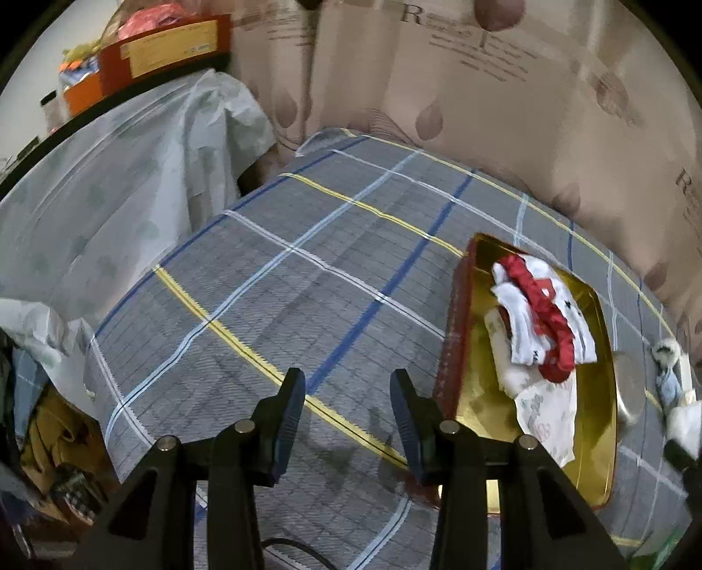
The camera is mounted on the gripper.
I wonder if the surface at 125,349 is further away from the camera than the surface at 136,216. no
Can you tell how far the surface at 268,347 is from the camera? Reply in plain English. Maybe 8.0 in.
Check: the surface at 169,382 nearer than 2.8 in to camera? no
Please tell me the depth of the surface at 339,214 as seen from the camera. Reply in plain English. It's 11.9 in away.
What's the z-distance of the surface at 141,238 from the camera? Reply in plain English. 20.2 in.
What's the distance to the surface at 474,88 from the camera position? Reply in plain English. Looks like 11.8 in.
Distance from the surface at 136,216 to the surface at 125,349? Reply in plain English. About 19.6 in apart.
